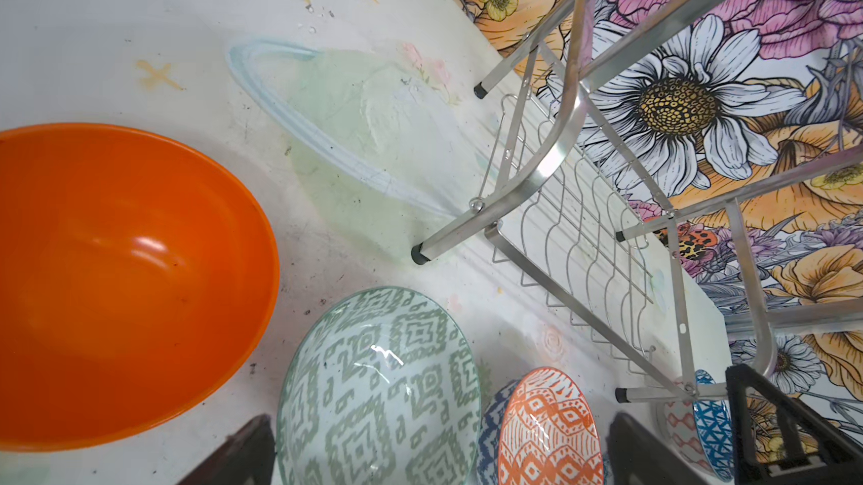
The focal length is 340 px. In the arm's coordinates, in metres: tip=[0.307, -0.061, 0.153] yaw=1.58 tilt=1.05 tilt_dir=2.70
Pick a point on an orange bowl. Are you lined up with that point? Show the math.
Orange bowl: at (111, 286)
Where the gripper would land if it went straight down: (301, 425)
Gap right in the image ≈ -0.093 m
Gap up in the image ≈ 0.058 m
Image right, in the arm's axes = (cos(yaw), sin(yaw)) = (cos(1.58), sin(1.58)) = (-0.009, 1.000)
Image up, in the arm's axes = (-sin(yaw), cos(yaw)) = (-1.000, -0.009)
Move = gap right × image right + gap up × image up = -0.093 × (-0.009, 1.000) + 0.058 × (-1.000, -0.009) = (-0.057, -0.094) m
Goal = tip + move = (0.307, -0.061) + (-0.057, -0.094) = (0.250, -0.155) m
Length of the move = √((-0.057)² + (-0.094)²) = 0.110 m
Lined up (within 0.02 m)? 0.110 ≥ 0.02, so no
